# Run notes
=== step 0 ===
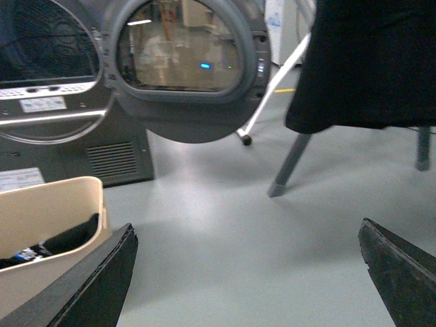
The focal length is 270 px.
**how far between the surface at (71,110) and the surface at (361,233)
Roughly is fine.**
99 cm

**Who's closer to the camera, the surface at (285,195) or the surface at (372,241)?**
the surface at (372,241)

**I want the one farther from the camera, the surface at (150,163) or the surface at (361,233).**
the surface at (150,163)

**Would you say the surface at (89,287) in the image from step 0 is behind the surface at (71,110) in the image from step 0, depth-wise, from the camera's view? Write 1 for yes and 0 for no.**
0

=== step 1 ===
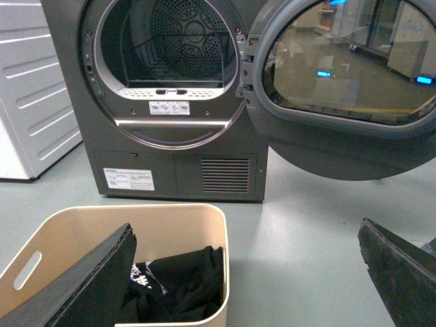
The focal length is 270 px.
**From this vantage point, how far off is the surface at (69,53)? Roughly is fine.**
74 cm

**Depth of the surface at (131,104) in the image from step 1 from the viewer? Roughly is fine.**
82 cm

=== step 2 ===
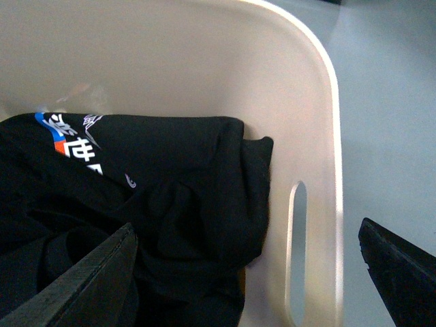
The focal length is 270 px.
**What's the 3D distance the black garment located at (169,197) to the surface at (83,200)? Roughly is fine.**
9 cm

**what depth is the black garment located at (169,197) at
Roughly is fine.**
27 cm

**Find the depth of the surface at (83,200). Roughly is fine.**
27 cm

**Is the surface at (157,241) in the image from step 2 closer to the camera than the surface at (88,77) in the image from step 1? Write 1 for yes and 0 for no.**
1

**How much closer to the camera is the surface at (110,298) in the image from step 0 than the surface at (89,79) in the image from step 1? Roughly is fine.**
71 cm

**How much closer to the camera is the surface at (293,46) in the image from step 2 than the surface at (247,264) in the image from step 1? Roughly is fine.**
56 cm

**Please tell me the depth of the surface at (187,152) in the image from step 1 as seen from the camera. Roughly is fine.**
87 cm

